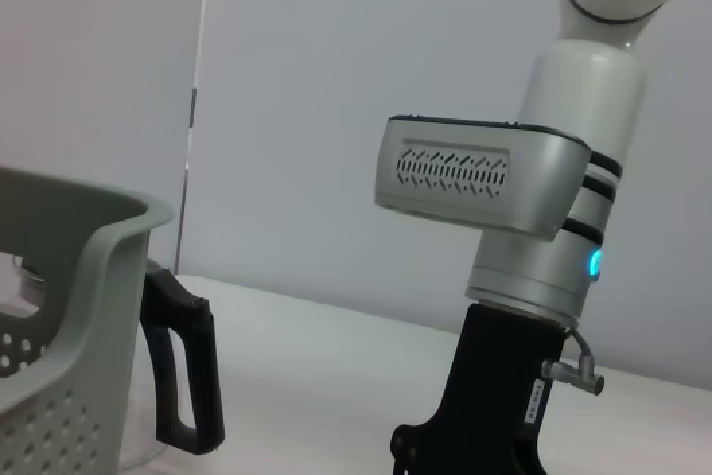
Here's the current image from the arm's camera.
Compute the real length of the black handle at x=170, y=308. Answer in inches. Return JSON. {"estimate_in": 4.2}
